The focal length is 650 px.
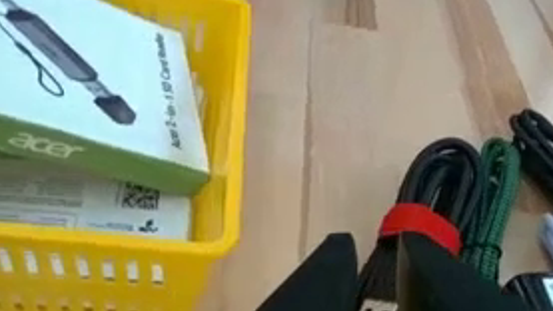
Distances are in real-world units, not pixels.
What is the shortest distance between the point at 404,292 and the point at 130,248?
10.1 centimetres

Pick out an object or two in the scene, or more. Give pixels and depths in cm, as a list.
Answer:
- top card (30, 54): 22.3 cm

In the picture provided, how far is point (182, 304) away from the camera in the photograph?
20.2 cm

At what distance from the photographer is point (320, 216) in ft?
0.90

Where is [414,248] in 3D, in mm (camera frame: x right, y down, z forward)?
(21, 14, 96)

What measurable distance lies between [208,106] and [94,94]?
2.77 inches

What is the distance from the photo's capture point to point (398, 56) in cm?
38.9

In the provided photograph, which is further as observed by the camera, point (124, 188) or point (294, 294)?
point (124, 188)

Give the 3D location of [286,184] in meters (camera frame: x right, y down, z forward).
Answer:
(0.005, 0.013, 0.287)

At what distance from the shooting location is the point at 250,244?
257 millimetres

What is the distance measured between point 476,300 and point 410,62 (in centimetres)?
32.2

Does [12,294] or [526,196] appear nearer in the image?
[12,294]

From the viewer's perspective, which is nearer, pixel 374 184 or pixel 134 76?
pixel 134 76

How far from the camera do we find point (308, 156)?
0.30 meters

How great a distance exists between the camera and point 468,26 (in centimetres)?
43.6

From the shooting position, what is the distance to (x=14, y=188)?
234 mm

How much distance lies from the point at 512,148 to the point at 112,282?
198 mm

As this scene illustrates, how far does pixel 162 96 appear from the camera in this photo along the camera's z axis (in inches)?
9.92
